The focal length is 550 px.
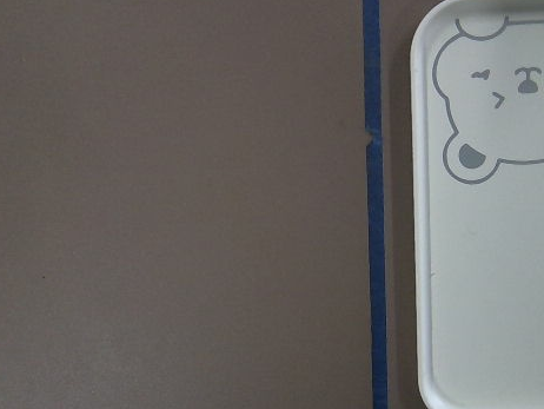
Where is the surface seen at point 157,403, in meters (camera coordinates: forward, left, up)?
(0.369, 0.075, -0.131)

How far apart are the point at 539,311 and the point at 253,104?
0.221 meters

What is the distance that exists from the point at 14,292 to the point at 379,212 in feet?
0.790

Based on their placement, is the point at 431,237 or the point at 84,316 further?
the point at 84,316

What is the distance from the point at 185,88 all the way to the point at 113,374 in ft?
0.628

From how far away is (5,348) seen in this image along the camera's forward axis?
37.3cm

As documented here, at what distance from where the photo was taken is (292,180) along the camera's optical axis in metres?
0.341

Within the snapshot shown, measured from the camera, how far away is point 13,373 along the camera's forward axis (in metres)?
0.375

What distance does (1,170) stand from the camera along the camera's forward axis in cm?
35.7

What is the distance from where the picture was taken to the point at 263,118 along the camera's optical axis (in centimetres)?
33.8

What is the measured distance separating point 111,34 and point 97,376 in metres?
0.219

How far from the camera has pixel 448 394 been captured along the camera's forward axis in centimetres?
34.7

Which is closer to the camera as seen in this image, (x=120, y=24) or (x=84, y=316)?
(x=120, y=24)

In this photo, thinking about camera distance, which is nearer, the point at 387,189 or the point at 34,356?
the point at 387,189

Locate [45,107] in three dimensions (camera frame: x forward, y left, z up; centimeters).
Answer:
(34.9, 14.0, 6.0)

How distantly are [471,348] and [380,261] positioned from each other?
3.17 inches

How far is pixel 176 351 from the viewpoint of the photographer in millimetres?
363

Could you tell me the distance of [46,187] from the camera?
14.02 inches

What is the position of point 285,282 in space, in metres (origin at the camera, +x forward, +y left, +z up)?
(0.350, -0.009, -0.050)

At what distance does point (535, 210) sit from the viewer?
32.8 centimetres

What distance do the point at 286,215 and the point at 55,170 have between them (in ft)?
0.485

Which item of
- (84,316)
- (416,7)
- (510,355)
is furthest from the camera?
(84,316)

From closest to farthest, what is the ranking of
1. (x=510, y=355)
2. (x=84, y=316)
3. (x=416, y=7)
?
1. (x=416, y=7)
2. (x=510, y=355)
3. (x=84, y=316)
